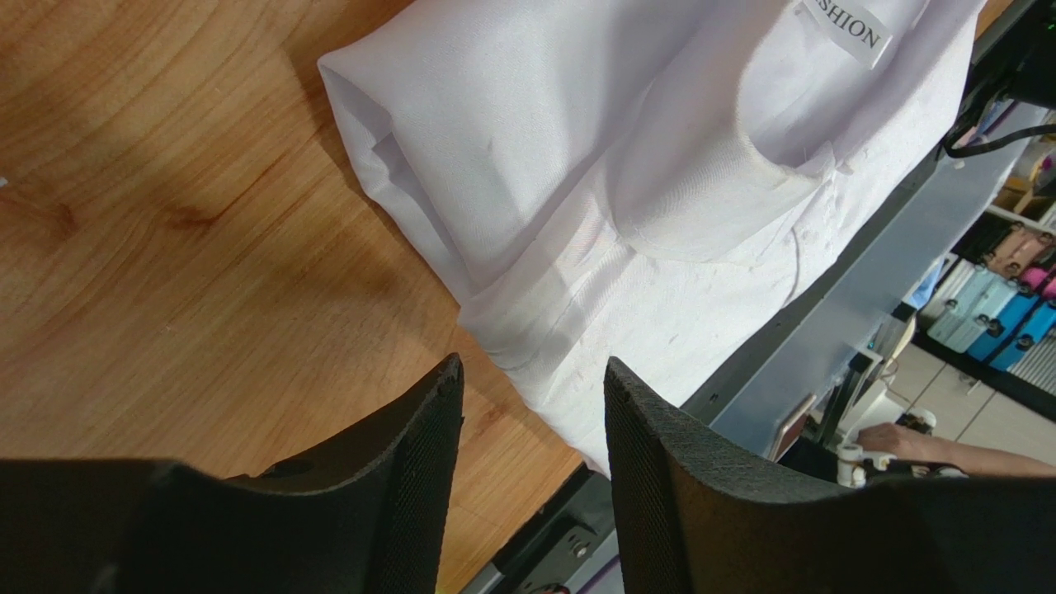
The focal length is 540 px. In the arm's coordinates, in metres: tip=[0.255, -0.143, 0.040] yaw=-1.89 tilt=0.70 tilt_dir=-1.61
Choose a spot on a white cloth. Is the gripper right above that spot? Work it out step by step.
White cloth: at (632, 157)
Spot straight below the gripper: (518, 357)
Offset right in the picture ≈ 0.036 m
Offset up in the picture ≈ 0.051 m
Picture right, in the arm's axes = (cos(yaw), sin(yaw)) = (cos(-1.89), sin(-1.89)) = (-0.314, -0.949)
Picture up, in the arm's axes = (-sin(yaw), cos(yaw)) = (0.949, -0.314)
Move = offset right * picture right + offset up * picture up = 0.036 * (-0.314, -0.949) + 0.051 * (0.949, -0.314) = (0.037, -0.050) m
New position = tip + move = (0.255, -0.143) + (0.037, -0.050) = (0.292, -0.193) m
Length of the move = sqrt(0.037^2 + (-0.050)^2) = 0.062 m
Lined up (within 0.02 m)? 0.062 >= 0.02, so no
